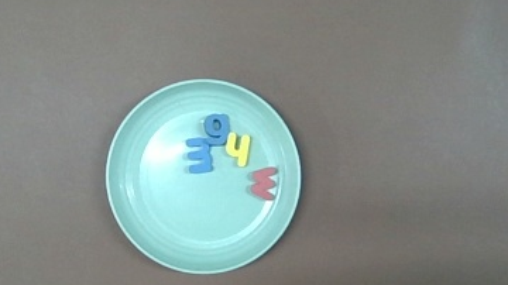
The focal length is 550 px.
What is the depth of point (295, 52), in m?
0.58
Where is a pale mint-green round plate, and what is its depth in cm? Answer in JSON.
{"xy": [198, 223], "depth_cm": 58.4}
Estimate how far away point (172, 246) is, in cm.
58.1
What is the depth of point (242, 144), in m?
0.57
